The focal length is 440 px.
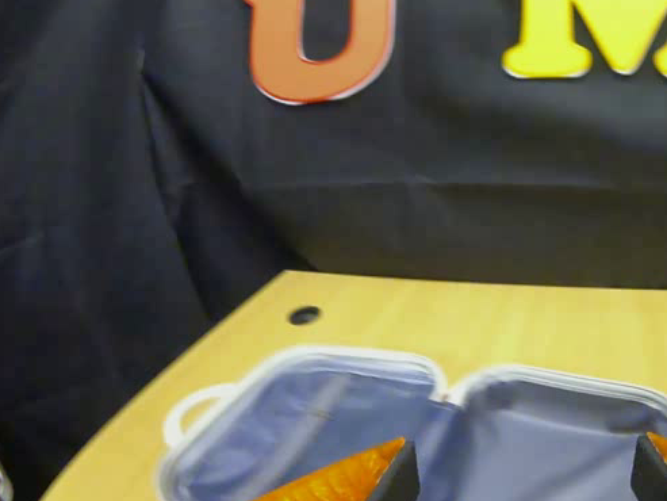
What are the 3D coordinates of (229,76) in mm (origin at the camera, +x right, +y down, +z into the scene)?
(-222, -339, 716)

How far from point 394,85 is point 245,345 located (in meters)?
0.45

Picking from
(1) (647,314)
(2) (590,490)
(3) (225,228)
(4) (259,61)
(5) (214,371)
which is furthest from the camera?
(3) (225,228)

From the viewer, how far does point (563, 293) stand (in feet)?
1.73

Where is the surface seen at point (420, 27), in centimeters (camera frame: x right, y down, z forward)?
(8.4, -34.4, 51.5)

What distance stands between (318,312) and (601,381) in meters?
0.43

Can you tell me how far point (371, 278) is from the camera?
70.6 centimetres

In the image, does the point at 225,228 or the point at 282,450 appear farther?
the point at 225,228

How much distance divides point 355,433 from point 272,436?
0.07 metres

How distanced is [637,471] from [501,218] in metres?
0.48

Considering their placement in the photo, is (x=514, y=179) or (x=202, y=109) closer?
(x=514, y=179)

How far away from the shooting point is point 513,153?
1.636ft

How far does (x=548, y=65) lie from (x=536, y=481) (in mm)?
510

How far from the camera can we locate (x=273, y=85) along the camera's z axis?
0.67 m

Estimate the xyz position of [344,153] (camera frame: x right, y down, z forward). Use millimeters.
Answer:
(9, -162, 639)

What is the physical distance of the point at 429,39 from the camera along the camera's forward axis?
51.2 cm

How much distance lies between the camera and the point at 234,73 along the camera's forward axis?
710 mm

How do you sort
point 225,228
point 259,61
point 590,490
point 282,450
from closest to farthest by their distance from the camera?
point 590,490 < point 282,450 < point 259,61 < point 225,228

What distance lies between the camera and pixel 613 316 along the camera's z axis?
1.464 ft

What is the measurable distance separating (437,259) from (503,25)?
1.274ft

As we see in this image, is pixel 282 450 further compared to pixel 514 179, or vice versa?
pixel 514 179

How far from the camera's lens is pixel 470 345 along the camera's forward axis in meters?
0.47

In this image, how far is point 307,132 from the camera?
2.170 ft
